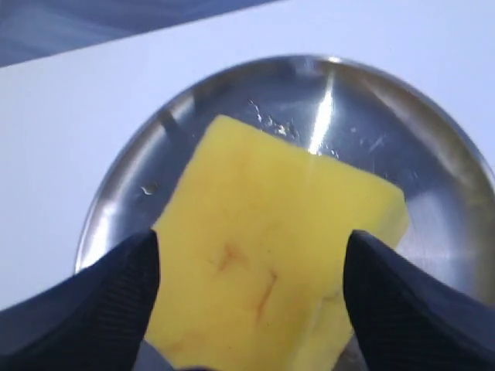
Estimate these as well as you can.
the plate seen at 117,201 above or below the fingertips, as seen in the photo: above
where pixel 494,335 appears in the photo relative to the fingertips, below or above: below
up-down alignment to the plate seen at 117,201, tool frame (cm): down 4
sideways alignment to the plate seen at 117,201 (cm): left 9
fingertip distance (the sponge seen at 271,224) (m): 0.05
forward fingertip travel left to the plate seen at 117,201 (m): 0.15
